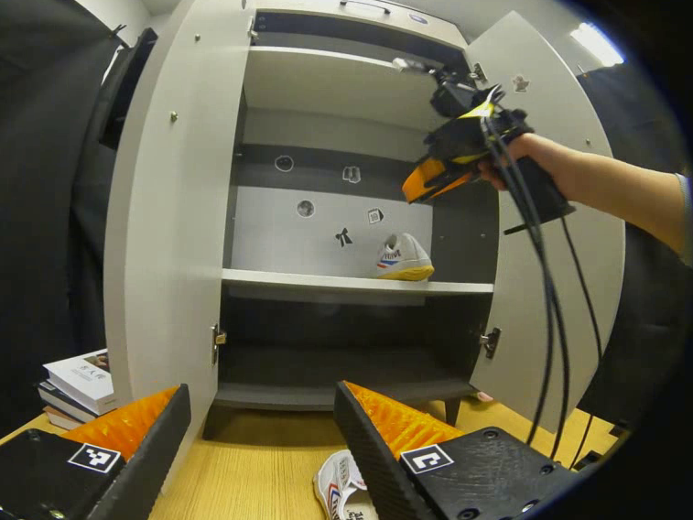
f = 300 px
- From the camera, how far is the spot at (88, 236)?
- 0.562 metres
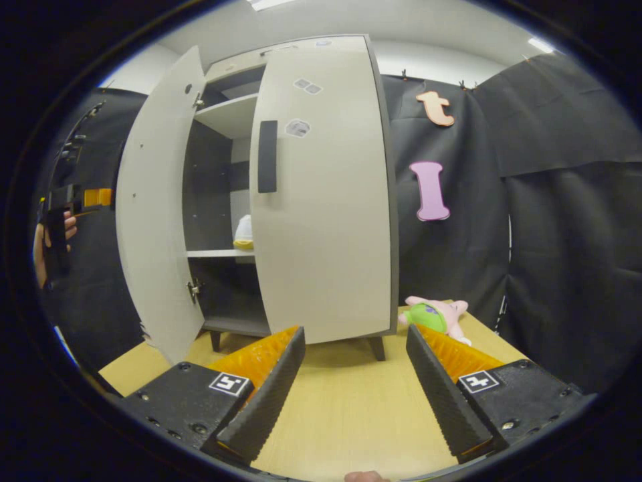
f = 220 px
- From the camera, how far is the plush toy at (436, 316)?
- 0.496 metres
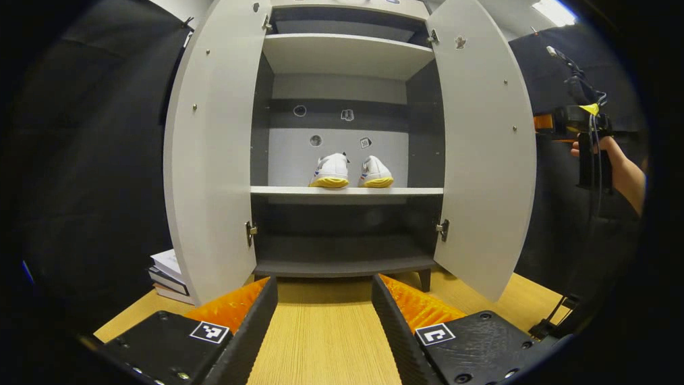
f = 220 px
- From the camera, how far is the spot at (459, 248)?
- 0.425 metres
